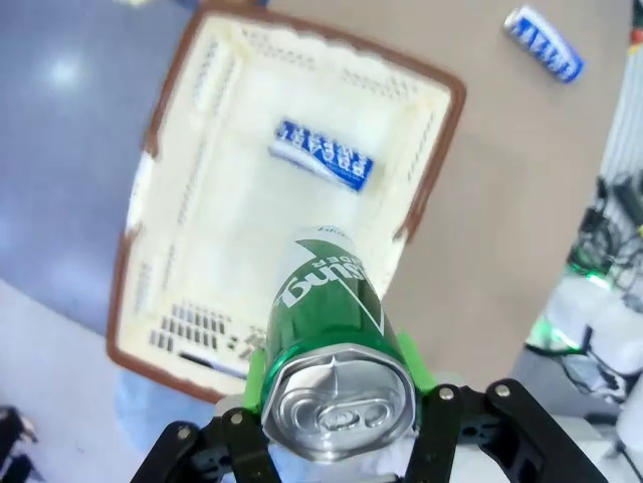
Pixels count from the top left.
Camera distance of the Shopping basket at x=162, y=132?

~290 mm

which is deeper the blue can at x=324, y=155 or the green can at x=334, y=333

The blue can

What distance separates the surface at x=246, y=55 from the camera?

~416 mm

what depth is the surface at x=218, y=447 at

~90 mm

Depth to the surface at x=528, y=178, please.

~495 mm

